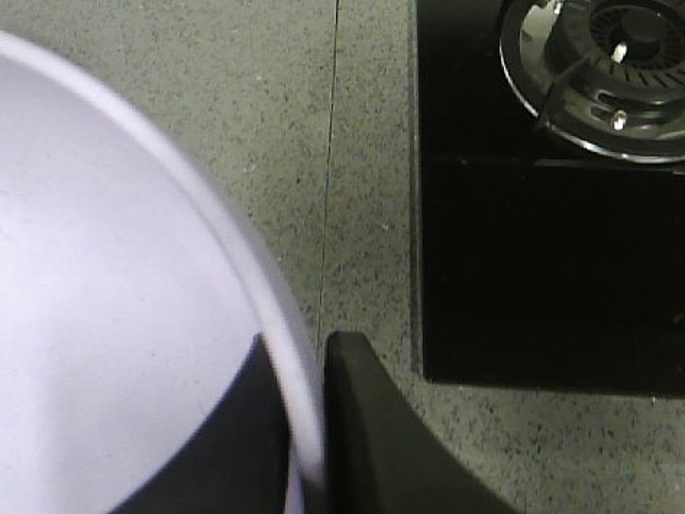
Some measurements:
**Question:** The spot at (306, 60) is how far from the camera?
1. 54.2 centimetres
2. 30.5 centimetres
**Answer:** 1

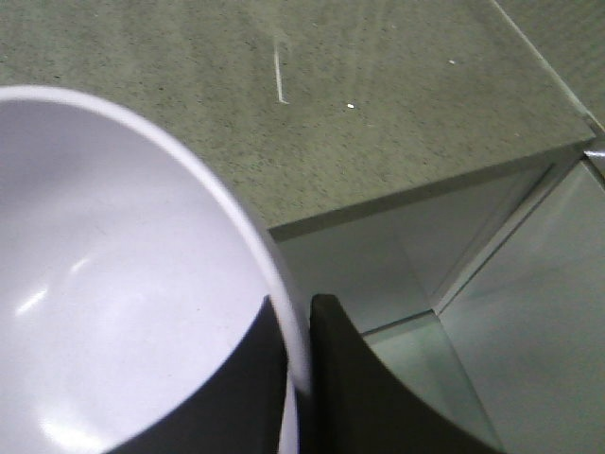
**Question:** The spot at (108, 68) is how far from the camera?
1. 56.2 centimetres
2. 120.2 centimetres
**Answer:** 1

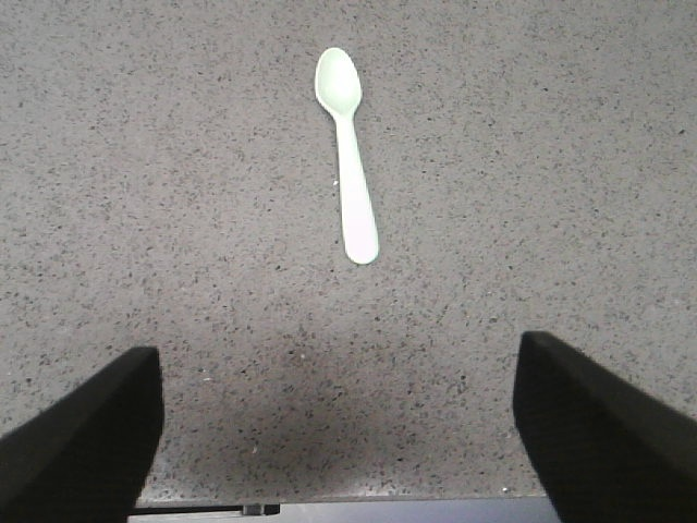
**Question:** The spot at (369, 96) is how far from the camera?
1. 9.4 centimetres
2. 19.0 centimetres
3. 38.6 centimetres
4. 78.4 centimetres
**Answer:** 3

